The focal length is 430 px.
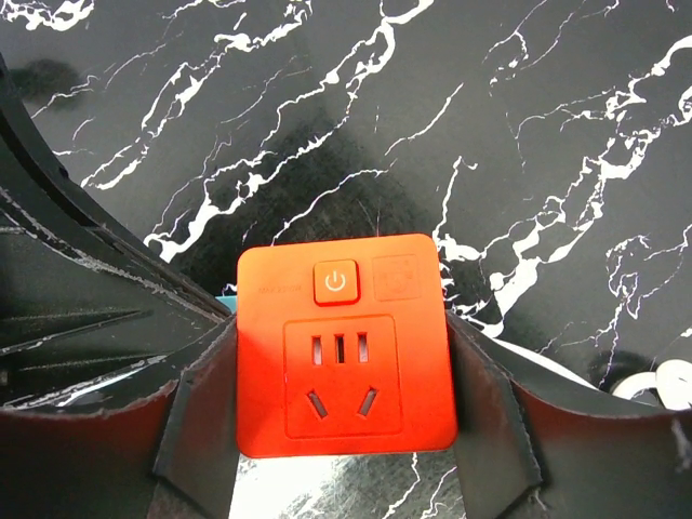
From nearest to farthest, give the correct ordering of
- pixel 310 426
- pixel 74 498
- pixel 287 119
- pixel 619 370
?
pixel 74 498
pixel 310 426
pixel 619 370
pixel 287 119

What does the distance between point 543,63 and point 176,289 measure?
205mm

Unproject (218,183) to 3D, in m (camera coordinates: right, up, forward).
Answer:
(-0.070, 0.043, 0.224)

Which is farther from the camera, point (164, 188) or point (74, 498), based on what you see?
point (164, 188)

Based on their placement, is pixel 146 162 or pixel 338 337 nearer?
pixel 338 337

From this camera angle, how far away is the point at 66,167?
0.23 meters

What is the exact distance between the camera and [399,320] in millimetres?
117

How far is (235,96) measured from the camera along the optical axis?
22.8 centimetres

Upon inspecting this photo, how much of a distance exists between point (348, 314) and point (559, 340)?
0.424 ft

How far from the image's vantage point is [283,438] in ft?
0.36

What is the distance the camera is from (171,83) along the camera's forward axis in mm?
233

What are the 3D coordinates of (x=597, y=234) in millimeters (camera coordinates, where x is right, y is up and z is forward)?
(119, 14, 202)

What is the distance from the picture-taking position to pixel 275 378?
0.375 feet

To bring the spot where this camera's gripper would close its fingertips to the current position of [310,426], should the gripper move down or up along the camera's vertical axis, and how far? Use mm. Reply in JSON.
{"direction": "down", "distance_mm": 23}

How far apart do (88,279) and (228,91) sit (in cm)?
14.3

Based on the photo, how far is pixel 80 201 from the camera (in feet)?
0.44

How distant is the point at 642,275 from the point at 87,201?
23.4 cm

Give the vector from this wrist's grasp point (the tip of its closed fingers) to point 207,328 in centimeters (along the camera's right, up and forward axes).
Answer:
(-5.2, -0.5, 1.0)

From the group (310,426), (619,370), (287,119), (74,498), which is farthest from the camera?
(287,119)

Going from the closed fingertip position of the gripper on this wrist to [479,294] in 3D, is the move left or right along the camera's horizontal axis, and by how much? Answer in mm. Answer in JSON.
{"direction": "right", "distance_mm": 64}

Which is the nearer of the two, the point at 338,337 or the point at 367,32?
the point at 338,337

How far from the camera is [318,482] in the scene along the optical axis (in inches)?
7.98

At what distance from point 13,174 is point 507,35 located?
222 mm

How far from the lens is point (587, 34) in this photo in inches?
8.38

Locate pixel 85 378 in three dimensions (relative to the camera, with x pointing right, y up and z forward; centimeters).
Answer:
(-9.1, -4.0, 14.4)

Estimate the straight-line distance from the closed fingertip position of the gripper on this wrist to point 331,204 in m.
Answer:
0.08

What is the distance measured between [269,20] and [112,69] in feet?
0.31
